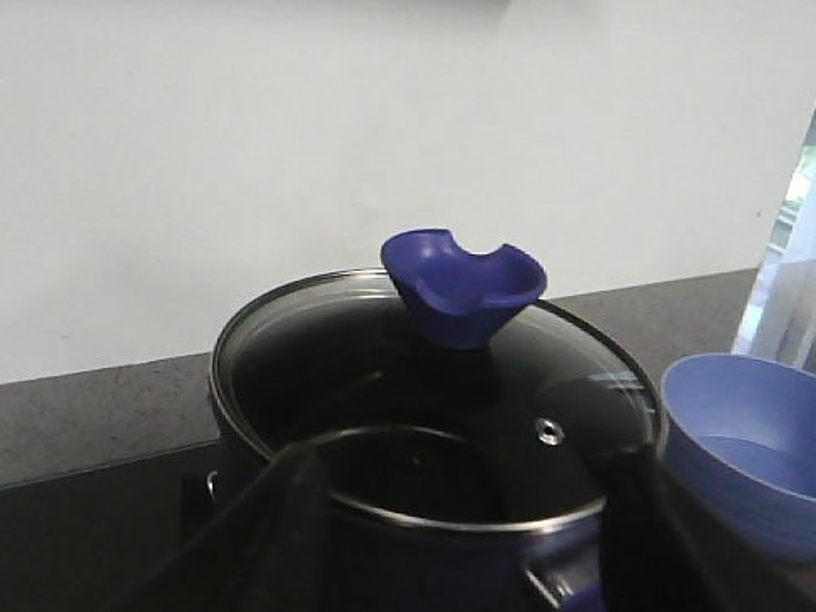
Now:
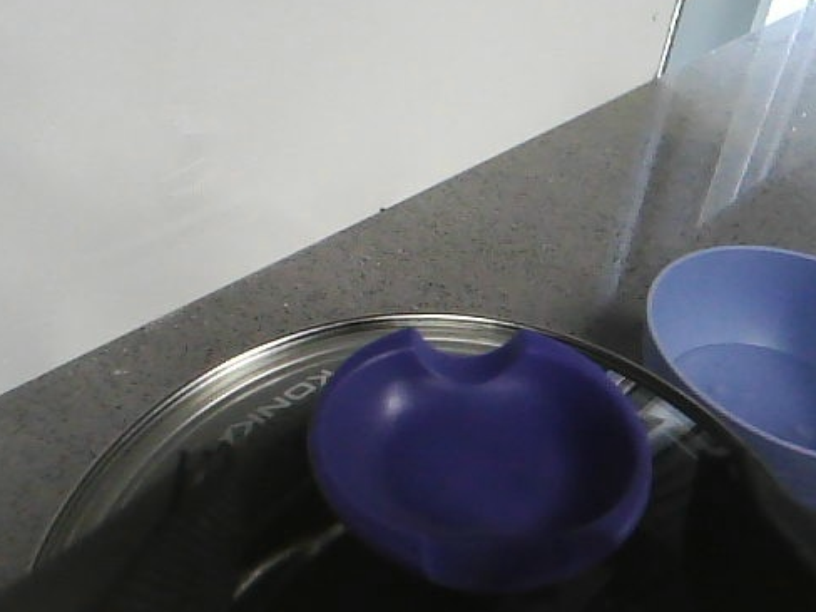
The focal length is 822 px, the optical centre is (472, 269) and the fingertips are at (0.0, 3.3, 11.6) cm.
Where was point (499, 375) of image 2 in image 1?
[484, 259]
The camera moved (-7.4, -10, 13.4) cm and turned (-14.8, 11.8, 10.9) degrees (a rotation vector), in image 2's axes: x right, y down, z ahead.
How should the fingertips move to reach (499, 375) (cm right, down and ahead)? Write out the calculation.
Same point in image 1: (484, 259)
Lens distortion: small
With the camera's turn undone = (484, 259) rotated by (14.8, -11.8, -10.9) degrees = (287, 54)
Shift in y = 54 - 375 = -321 px
Pixels from centre = 54 - 269 = -215 px
Depth = (focal length * move down - pixels from centre * move ahead) / shift = (822 * (-10) - (-215) * 13.4) / (-321) = (-8220 - (-2881)) / (-321) = -5339 / (-321) = 16.6 cm
Right of the camera = (x - centre x) * depth / focal length = (499 - 472) * 16.6 / 822 = 0.5 cm
Down from the camera = (y - centre y) * depth / focal length = (375 - 269) * 16.6 / 822 = 2.1 cm
From the fingertips = (right, down, depth) - fingertips = (0.5, 2.1, 16.6) - (0.0, 3.3, 11.6) = (0.5, -1.2, 5.0) cm
Between the fingers? no
